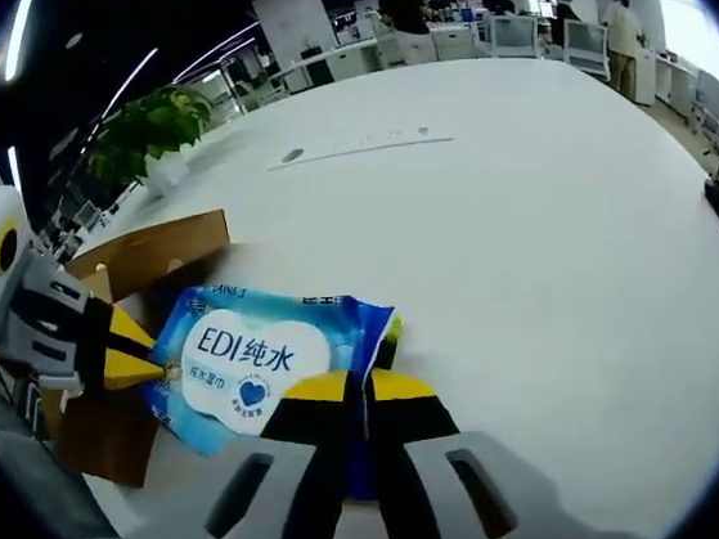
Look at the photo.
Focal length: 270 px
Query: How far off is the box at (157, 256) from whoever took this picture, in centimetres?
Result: approximately 18.5cm
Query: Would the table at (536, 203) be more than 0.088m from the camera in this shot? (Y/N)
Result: Y
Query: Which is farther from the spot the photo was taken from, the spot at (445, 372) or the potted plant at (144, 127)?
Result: the potted plant at (144, 127)
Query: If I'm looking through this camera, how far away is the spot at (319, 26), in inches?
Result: approximately 141.7in
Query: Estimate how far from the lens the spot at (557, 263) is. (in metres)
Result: approximately 0.158m
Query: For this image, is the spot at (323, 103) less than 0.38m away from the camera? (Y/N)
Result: N
